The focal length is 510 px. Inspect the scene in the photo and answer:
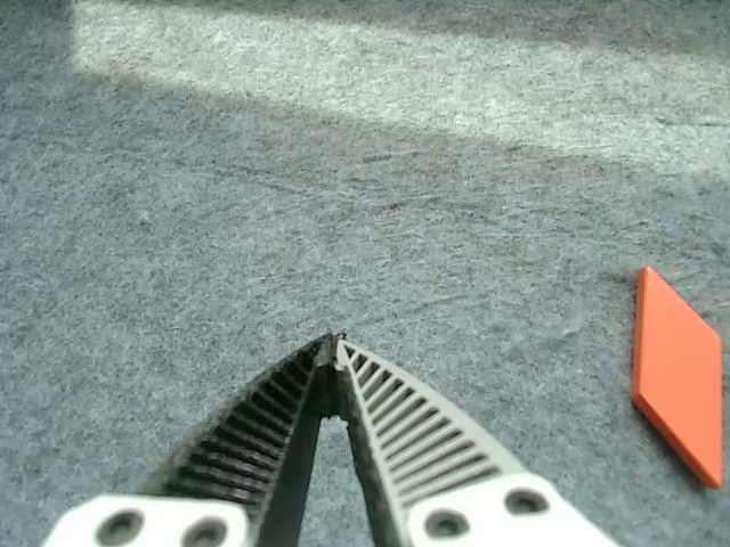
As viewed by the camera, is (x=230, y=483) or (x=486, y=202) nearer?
(x=230, y=483)

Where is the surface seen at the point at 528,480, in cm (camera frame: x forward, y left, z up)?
(7.8, -2.5, -3.1)

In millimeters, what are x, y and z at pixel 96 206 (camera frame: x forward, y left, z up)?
(231, 120, 30)

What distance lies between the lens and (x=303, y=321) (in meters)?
0.198

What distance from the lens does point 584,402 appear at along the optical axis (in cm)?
17.6

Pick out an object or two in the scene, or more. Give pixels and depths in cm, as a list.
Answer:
- orange parallelogram [681,372]: 16.9 cm

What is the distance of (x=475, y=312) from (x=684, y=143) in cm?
11.7

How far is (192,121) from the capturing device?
9.70 inches

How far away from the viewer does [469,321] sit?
192 millimetres

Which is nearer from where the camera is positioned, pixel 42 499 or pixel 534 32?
pixel 42 499

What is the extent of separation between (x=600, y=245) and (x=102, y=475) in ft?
0.661

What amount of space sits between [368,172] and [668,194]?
0.398 ft

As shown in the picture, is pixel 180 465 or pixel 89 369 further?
pixel 89 369

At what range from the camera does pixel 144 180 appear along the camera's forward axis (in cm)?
23.4

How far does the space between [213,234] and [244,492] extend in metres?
0.153

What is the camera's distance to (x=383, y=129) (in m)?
0.233

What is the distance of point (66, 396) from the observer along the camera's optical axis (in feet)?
0.640

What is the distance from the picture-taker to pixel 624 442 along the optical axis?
0.559 ft
